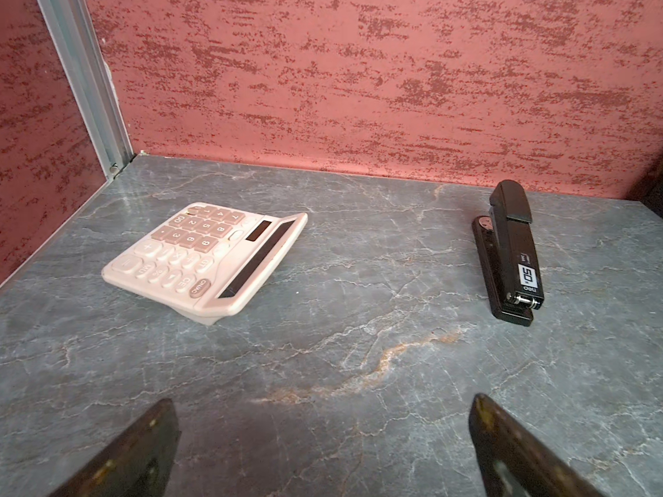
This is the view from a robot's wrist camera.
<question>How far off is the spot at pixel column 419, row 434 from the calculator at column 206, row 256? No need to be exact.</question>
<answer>about 20 centimeters</answer>
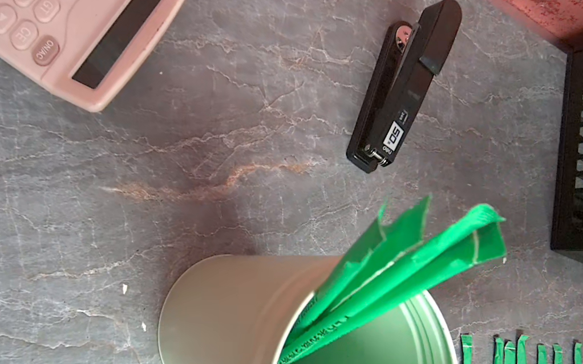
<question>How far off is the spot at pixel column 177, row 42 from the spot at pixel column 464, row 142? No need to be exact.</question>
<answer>about 33 centimeters</answer>
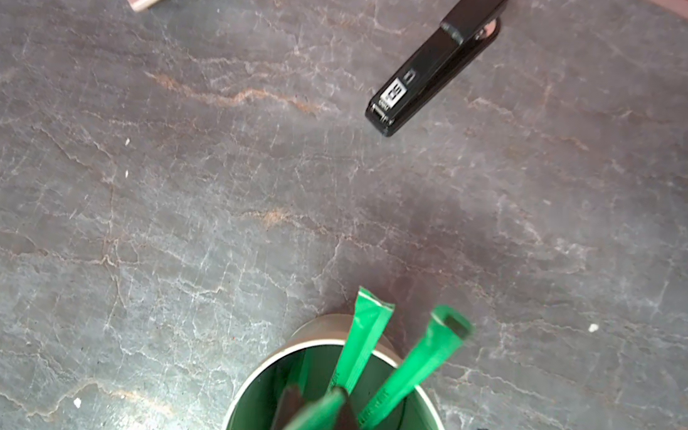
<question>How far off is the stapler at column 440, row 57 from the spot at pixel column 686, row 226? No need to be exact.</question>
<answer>about 24 centimeters</answer>
